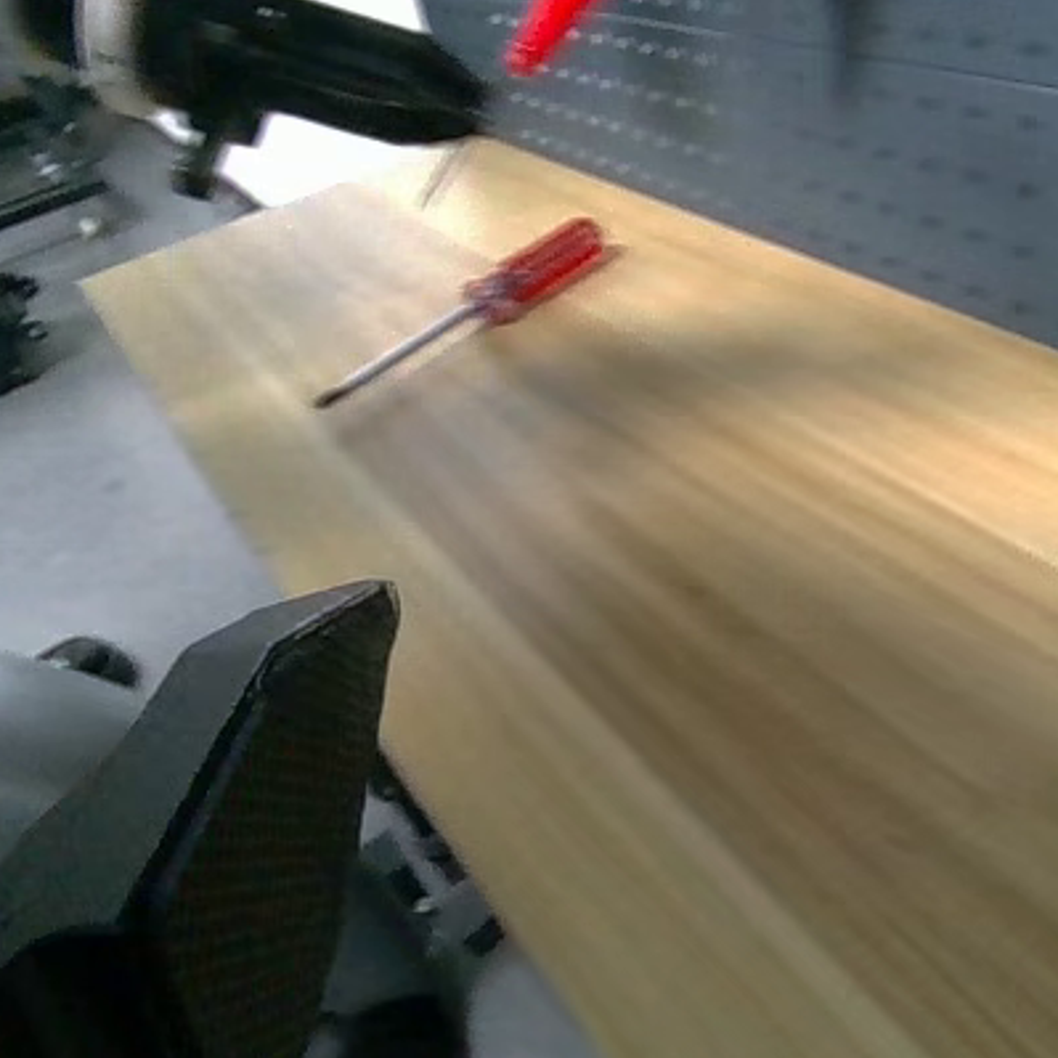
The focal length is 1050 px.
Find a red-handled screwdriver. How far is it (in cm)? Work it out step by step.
Pixel: (531, 277)
Edge pixels: (325, 407), (601, 232)
Size in the image = √((601 - 325)² + (407 - 232)²) = 327 px
Actual size ≈ 16.7 cm
Distance from the camera = focal length · actual size / size in the image = 1050 · 16.7 / 327 = 53.6 cm
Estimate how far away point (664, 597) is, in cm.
34.5
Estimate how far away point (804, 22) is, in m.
0.429
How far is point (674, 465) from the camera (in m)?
0.401
